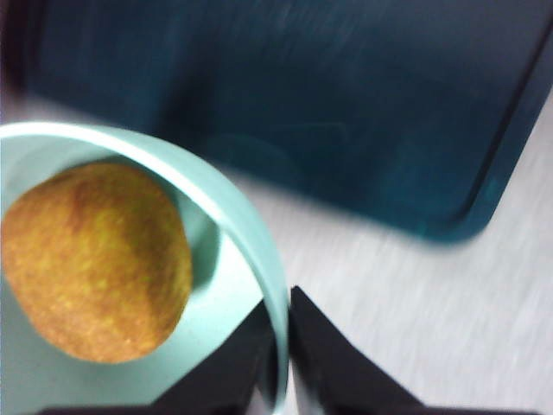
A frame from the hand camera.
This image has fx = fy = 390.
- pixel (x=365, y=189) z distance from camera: 20.7cm.
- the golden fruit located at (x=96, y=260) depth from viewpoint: 10.4cm.
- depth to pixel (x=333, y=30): 19.3cm.
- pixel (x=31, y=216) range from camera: 10.8cm.
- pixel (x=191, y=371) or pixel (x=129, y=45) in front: Pixel (x=191, y=371).
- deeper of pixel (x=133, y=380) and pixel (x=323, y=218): Pixel (x=323, y=218).
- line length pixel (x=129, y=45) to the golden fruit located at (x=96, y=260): 14.0cm.
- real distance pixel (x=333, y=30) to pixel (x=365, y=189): 8.1cm.
